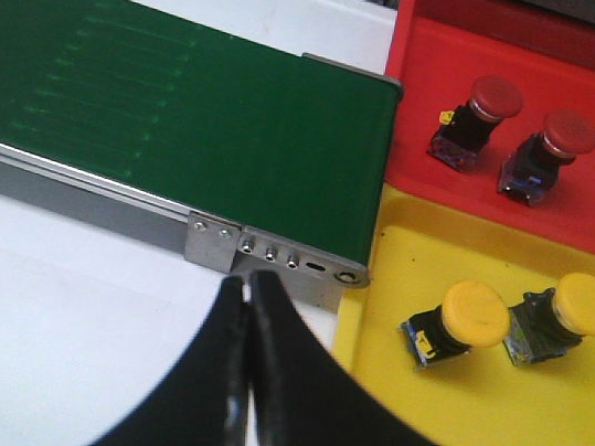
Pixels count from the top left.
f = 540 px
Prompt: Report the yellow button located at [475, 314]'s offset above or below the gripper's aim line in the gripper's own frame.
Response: Down: 4.3 in.

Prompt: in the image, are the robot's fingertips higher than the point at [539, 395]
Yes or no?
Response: Yes.

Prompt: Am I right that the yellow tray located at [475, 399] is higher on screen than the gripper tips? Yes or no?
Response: No.

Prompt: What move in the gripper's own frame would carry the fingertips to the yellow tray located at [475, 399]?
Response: Right: 5.6 in / down: 7.4 in / forward: 7.0 in.

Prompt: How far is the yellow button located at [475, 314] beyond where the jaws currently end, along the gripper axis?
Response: 6.1 in.

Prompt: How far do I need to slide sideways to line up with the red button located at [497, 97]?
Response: Right: 6.9 in.

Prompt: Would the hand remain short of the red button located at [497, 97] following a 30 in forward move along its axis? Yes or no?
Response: No.

